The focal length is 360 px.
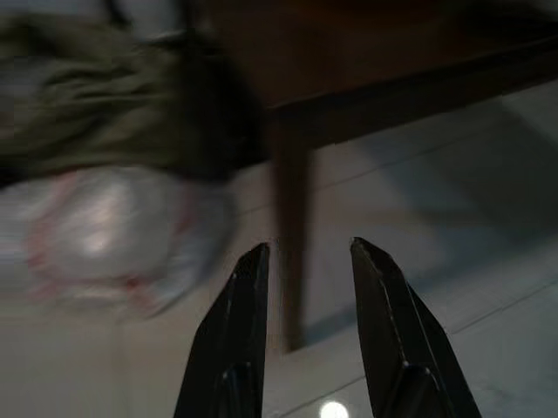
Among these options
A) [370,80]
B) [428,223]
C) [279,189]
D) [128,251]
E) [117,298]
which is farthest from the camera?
[428,223]

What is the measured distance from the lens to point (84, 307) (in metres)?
0.85

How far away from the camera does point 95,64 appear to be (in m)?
0.92

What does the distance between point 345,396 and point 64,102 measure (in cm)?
83.2

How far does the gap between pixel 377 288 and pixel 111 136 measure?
2.855 feet

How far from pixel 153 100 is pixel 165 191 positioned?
0.21 meters

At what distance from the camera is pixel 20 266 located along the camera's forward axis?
2.424 feet

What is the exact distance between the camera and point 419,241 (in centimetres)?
90.8

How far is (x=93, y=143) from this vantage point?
2.690 ft

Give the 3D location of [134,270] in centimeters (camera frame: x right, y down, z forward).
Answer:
(-32.2, 13.3, 76.2)

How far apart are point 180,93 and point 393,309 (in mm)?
902

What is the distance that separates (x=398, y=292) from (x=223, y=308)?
0.131ft

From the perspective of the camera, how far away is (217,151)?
1023 millimetres

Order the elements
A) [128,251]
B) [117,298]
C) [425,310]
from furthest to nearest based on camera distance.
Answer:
1. [117,298]
2. [128,251]
3. [425,310]

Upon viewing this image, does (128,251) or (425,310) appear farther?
(128,251)

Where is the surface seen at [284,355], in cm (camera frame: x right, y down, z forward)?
(-0.1, 31.3, 75.7)

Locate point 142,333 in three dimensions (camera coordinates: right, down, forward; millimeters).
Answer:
(-328, 290, 820)

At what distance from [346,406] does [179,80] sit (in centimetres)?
81.7

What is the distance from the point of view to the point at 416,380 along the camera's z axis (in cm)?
6.6

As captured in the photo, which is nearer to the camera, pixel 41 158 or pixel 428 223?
pixel 41 158

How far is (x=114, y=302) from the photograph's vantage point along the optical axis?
0.83m

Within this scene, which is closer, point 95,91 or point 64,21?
point 95,91

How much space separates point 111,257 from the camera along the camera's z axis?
27.60 inches
